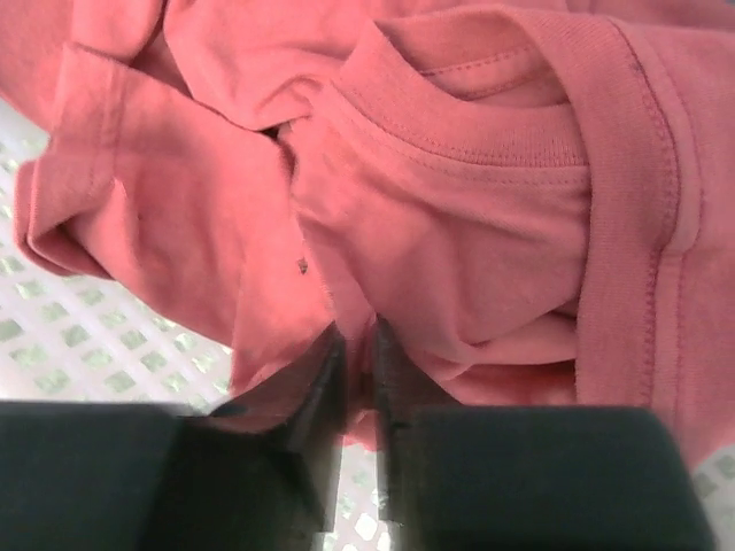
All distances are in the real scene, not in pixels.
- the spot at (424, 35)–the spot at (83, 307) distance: 8.3 inches
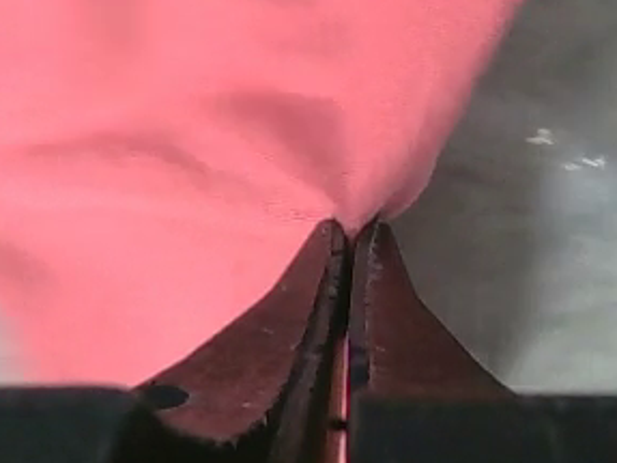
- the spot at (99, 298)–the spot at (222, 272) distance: 2.0 inches
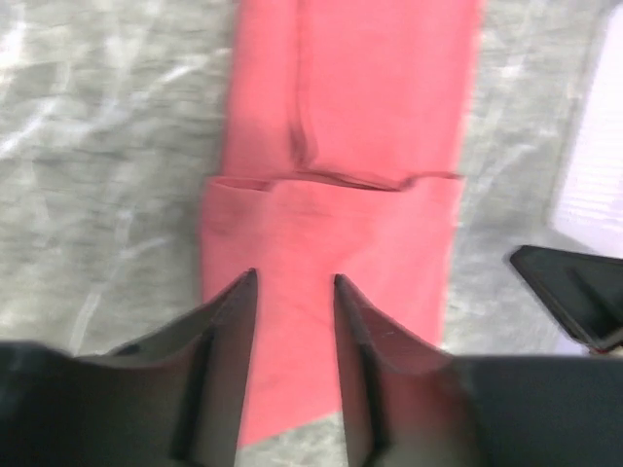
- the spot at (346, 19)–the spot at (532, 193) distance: 13.9 inches
